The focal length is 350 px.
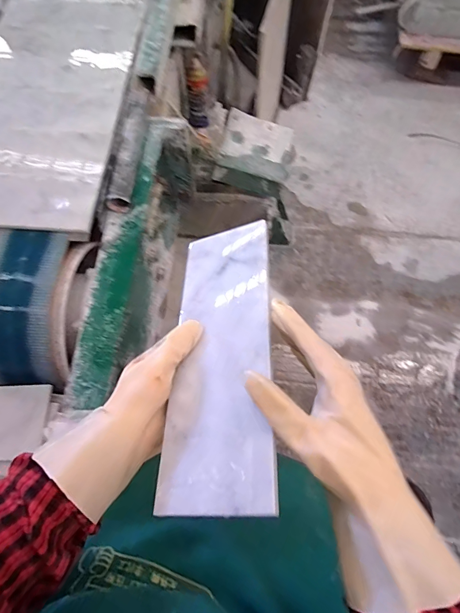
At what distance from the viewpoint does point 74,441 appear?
293 millimetres

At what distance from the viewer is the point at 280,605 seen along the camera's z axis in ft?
1.187

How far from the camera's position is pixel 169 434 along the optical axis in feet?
1.040

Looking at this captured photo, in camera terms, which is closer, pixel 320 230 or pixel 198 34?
pixel 198 34

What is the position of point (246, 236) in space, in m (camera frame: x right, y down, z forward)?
(0.019, -0.083, 0.422)

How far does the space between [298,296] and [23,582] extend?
114.7 cm

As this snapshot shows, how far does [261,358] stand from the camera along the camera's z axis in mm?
322

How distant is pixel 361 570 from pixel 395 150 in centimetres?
175.0

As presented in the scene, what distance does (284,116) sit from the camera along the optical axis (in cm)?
170.9

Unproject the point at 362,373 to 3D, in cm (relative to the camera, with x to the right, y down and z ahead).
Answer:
(45.3, 22.7, 120.8)

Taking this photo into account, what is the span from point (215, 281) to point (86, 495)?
0.236 m

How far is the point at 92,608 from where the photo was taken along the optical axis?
0.332 m

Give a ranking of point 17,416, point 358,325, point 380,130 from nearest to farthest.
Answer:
point 17,416, point 358,325, point 380,130

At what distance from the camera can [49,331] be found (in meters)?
0.509

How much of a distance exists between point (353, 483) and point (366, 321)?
3.612 feet

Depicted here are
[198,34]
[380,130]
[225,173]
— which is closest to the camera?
[198,34]

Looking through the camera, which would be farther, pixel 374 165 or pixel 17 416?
pixel 374 165

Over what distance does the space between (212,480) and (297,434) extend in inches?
3.10

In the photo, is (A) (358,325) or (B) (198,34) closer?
(B) (198,34)

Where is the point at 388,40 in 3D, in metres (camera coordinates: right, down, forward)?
(0.864, -1.452, 1.940)

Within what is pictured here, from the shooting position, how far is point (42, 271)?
0.527 metres

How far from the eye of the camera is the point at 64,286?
1.684 feet

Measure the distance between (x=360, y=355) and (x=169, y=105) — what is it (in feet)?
3.182
